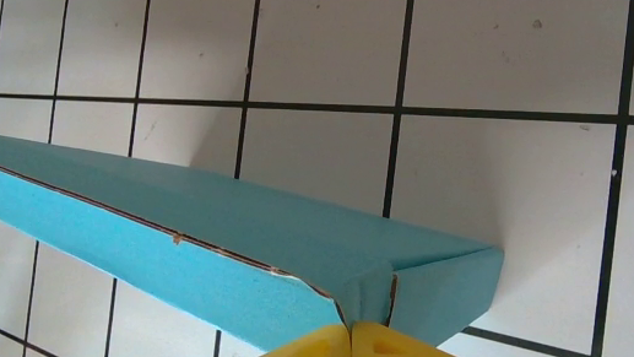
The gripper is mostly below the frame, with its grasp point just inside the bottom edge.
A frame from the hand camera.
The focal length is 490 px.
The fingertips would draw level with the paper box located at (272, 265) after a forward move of 1 centimetre.
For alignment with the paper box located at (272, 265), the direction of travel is left.
